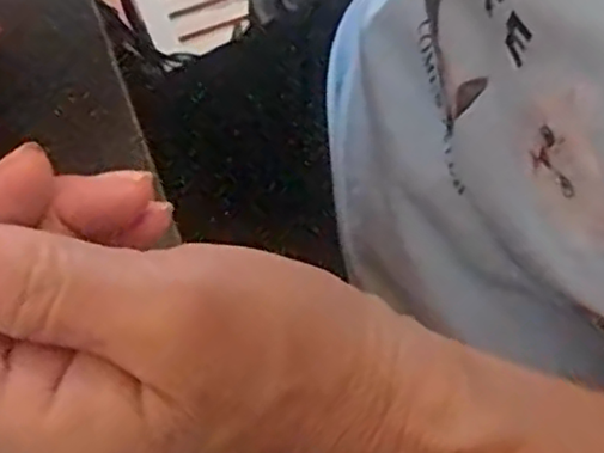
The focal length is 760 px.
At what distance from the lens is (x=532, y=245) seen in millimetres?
255

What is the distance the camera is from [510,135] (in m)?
0.245

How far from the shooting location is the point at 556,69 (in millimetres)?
214

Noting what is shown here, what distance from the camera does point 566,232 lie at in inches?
9.30

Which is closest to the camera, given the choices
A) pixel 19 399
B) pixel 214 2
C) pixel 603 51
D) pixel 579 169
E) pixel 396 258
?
pixel 19 399

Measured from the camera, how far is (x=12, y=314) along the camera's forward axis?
0.155 metres

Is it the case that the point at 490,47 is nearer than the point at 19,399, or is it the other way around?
the point at 19,399

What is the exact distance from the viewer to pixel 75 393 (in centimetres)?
15.1

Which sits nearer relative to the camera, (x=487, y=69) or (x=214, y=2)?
(x=487, y=69)

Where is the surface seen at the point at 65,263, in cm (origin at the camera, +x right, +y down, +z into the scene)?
(-4.8, 0.8, 15.5)

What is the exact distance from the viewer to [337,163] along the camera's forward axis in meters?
0.382

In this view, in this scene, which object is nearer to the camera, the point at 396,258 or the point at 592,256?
the point at 592,256

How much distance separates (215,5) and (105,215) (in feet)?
2.081

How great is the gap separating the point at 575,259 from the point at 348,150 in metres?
0.153

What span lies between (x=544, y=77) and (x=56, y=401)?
0.517ft

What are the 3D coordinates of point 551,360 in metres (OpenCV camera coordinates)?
(0.084, 0.045, 0.253)

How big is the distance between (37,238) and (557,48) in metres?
0.145

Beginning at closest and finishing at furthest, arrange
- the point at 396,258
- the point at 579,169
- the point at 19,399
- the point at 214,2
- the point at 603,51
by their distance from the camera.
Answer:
the point at 19,399 → the point at 603,51 → the point at 579,169 → the point at 396,258 → the point at 214,2

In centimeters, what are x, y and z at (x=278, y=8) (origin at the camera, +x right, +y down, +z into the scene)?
(-2.3, -21.0, 74.8)

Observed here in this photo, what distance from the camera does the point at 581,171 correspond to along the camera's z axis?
0.711 feet

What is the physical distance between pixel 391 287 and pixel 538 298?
79 millimetres

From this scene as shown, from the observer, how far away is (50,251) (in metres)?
0.156

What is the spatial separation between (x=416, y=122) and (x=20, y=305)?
0.199m
